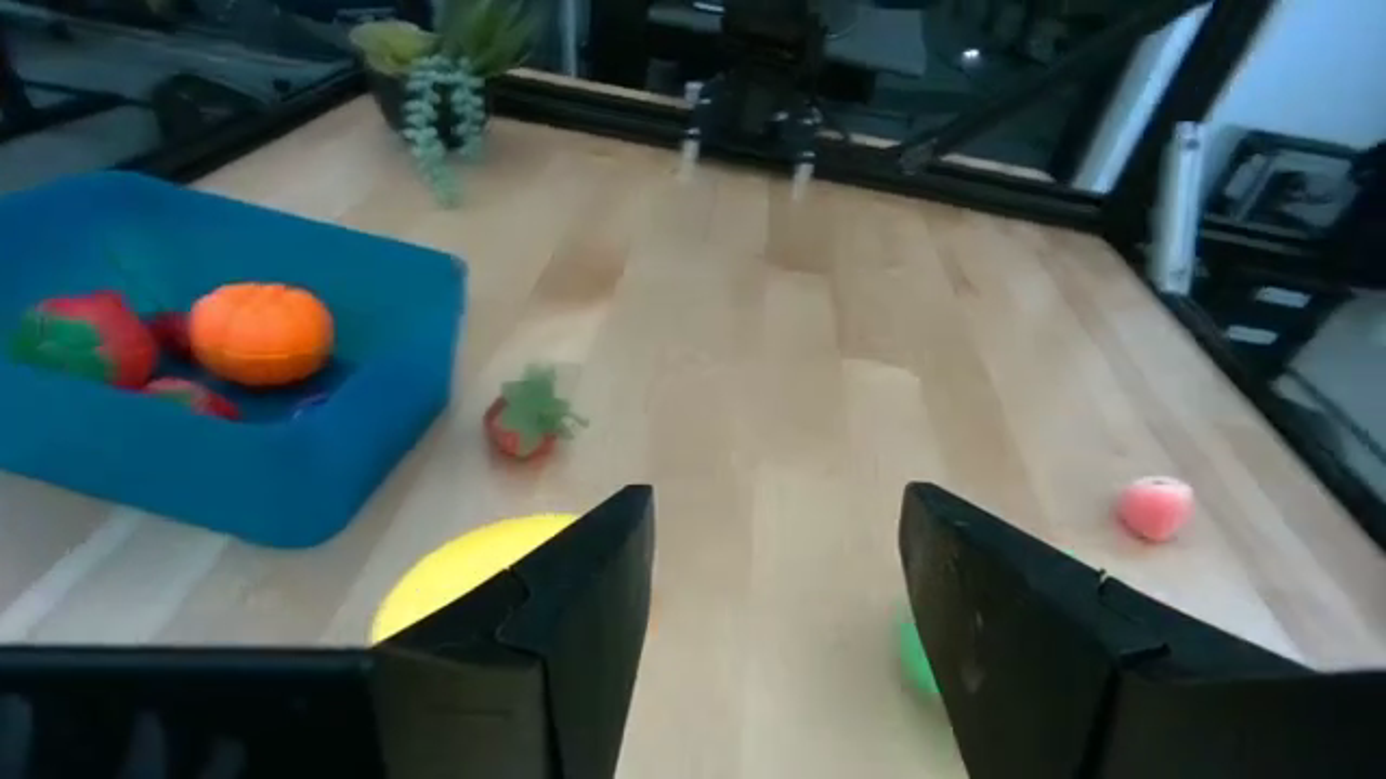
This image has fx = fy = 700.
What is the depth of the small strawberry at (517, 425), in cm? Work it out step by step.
Real size ≈ 3.5 cm
Opposite edges: (491, 443), (559, 396)
Size in the image = √((559 - 491)² + (443 - 396)²) = 83 px
Distance from the camera = focal length · real size / size in the image = 700 · 3.5 / 83 = 29.5 cm
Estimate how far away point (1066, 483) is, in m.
0.355
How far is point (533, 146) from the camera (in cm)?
60.6
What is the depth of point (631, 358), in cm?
37.9
